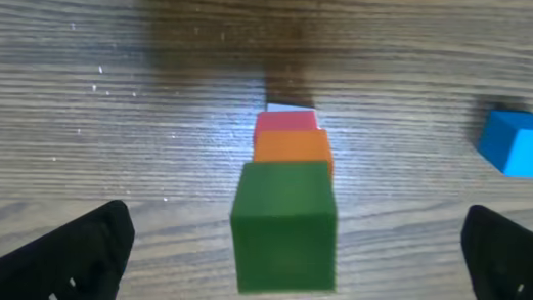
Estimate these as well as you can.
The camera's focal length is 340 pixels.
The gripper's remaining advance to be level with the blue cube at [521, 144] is 6.6 cm.
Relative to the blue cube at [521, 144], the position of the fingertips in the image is lower.
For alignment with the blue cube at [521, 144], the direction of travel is right.
